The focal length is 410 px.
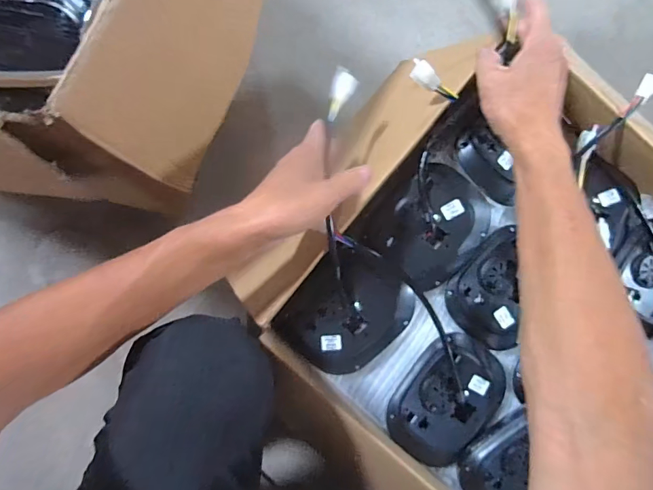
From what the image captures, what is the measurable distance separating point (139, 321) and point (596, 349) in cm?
34.9

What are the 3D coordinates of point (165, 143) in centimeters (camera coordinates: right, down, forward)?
(-16.5, -10.4, 41.9)

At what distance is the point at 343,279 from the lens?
438 millimetres

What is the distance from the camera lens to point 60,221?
79.5cm

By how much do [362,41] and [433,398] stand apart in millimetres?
722

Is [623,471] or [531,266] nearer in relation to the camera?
[623,471]

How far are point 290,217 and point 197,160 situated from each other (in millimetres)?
216

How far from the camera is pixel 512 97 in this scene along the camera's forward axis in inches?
14.38

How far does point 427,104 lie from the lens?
18.23 inches

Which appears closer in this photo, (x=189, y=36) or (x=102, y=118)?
(x=102, y=118)

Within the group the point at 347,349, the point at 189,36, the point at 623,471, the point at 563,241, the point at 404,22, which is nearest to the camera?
the point at 623,471

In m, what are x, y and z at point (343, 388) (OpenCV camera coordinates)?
(0.020, 0.166, 0.472)

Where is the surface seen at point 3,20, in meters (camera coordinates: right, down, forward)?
(-0.386, -0.269, 0.489)

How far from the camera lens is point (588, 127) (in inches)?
18.49

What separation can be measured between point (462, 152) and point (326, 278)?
21.3 centimetres

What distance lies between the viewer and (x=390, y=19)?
0.84 m

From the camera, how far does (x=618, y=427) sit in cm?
26.0

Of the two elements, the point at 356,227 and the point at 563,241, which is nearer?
the point at 563,241

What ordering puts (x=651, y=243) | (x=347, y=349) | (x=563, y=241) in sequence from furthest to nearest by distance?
(x=651, y=243), (x=347, y=349), (x=563, y=241)

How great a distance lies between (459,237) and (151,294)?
319 millimetres

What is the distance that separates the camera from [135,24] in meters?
0.32

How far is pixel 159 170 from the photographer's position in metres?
0.43

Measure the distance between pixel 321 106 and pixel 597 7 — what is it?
673 millimetres
